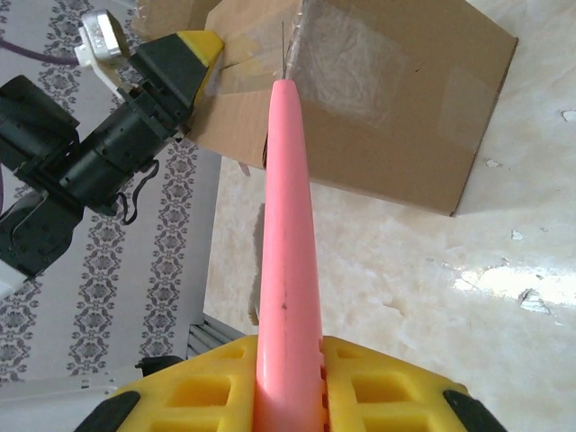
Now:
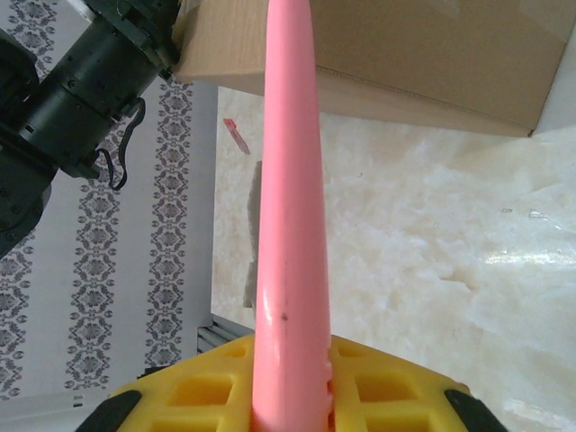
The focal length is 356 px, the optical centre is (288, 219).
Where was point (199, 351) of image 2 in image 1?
[189, 346]
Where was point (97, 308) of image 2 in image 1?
[101, 299]
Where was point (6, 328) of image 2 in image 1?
[20, 310]
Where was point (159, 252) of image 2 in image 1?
[161, 253]
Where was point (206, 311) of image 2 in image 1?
[199, 311]
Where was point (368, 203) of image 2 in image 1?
[339, 237]
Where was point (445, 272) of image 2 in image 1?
[387, 299]
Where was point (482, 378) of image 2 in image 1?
hidden
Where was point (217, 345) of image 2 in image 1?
[209, 344]
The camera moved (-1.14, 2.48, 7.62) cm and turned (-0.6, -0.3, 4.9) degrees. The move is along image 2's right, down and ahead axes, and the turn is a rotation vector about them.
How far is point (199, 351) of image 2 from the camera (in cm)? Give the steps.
In image 1: (189, 346)
Lens distortion: small
Corrected for the turn = (189, 346) rotated by (0.6, 0.3, -4.9) degrees = (202, 350)
Disparity in x = 202 − 199 = 3 px, too small to triangulate
Depth ≈ 73.4 cm
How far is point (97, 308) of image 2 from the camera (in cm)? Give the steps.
In image 1: (101, 299)
Lens distortion: small
Corrected for the turn = (101, 299) rotated by (0.6, 0.3, -4.9) degrees = (111, 310)
Disparity in x = 111 − 97 = 14 px
Pixels from centre = 111 − 288 = -177 px
Depth = (focal length × move right − pixels from centre × move ahead) ÷ disparity = (356 × (-1.14) − (-177) × 7.62) ÷ 14 = (-405.84 − (-1348.74)) ÷ 14 = 942.9 ÷ 14 = 67.3 cm
